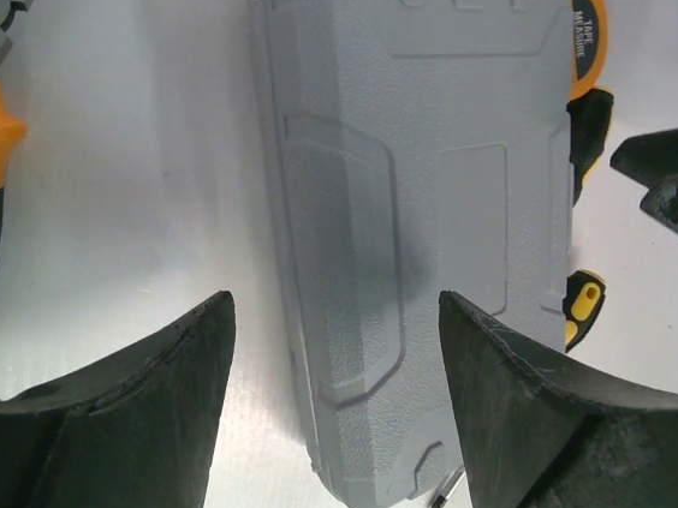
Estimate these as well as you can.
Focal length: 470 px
<question>Can you tell how far the point at <625, 203> is from the camera? Measure in centimeters.</question>
<answer>29.1</answer>
<question>How far off is the point at <468, 432> from whoever took this picture? Measure in centimeters.</question>
<answer>11.8</answer>
<question>If I'm looking through this camera, how far away is the point at <563, 12>? Measure in centimeters.</question>
<answer>16.8</answer>
